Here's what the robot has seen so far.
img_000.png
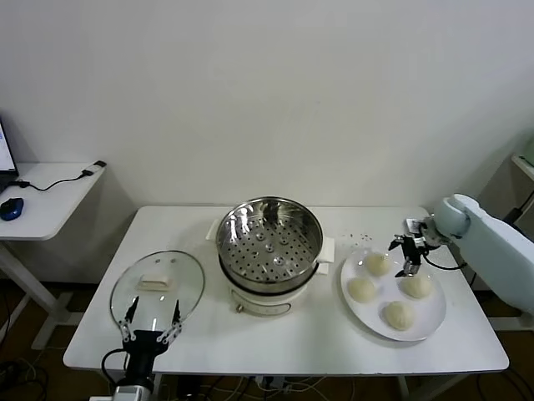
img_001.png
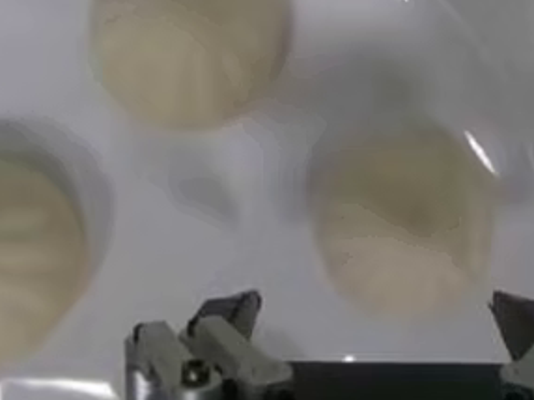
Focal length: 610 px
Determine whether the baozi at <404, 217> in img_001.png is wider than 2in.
Yes.

